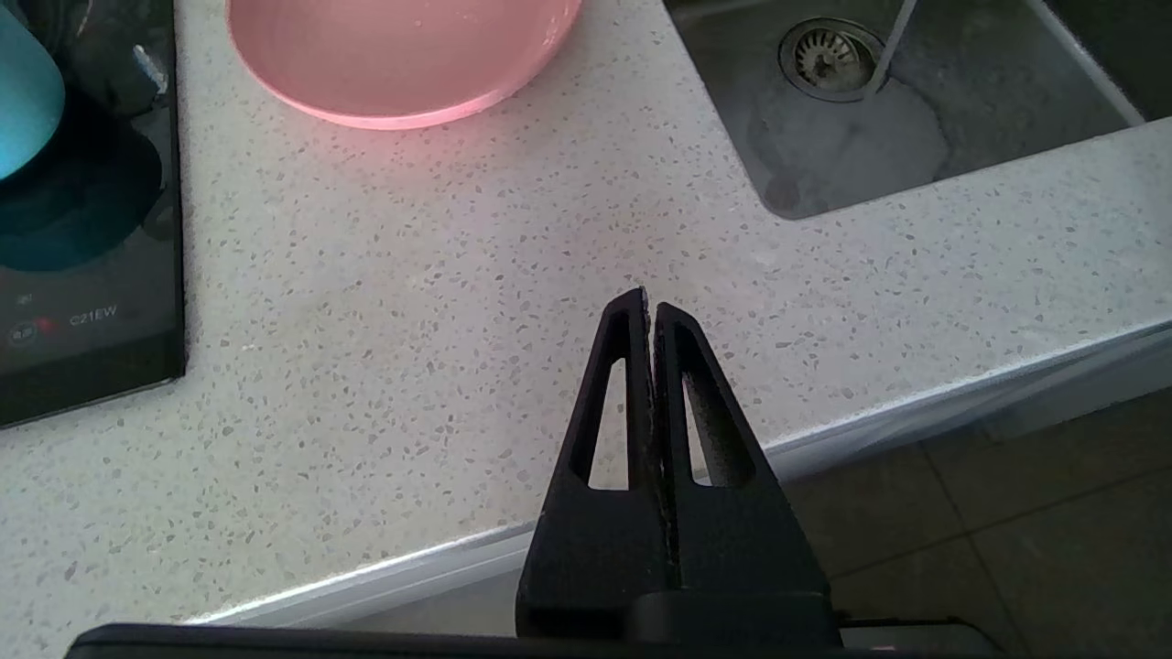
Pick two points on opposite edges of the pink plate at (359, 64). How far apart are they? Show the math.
Actual span ≈ 15.2 cm
Endpoints: (245, 64), (544, 64)
Apparent span = 544 - 245 = 299 px
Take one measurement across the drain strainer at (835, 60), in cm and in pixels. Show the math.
Actual span ≈ 10.1 cm
Endpoints: (782, 40), (872, 74)
Apparent span = √((872 - 782)² + (74 - 40)²) = 96 px
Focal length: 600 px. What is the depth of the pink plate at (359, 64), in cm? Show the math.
Depth = focal length × actual span / apparent span = 600 × 15.2 / 299 = 30.5 cm
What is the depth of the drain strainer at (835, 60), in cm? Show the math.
Depth = focal length × actual span / apparent span = 600 × 10.1 / 96 = 63.1 cm
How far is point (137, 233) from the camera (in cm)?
29.7
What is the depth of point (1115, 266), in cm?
28.3
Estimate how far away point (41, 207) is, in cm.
30.2
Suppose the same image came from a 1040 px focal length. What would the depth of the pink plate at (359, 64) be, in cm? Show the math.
Depth = focal length × actual span / apparent span = 1040 × 15.2 / 299 = 52.9 cm
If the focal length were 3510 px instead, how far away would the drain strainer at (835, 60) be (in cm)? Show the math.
Depth = focal length × actual span / apparent span = 3510 × 10.1 / 96 = 369.3 cm
